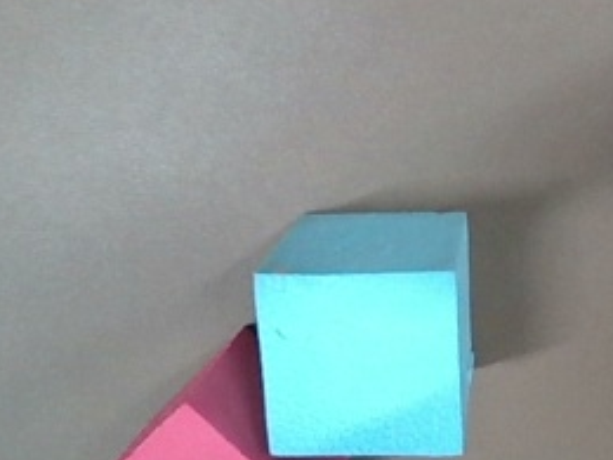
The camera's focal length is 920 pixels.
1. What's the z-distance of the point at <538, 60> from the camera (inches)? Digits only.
11.5
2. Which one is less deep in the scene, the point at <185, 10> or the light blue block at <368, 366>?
light blue block at <368, 366>
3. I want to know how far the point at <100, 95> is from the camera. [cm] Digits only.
33.2
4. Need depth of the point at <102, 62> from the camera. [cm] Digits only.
32.8
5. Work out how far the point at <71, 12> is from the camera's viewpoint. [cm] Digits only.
32.5
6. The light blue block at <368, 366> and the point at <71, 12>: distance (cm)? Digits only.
15.9
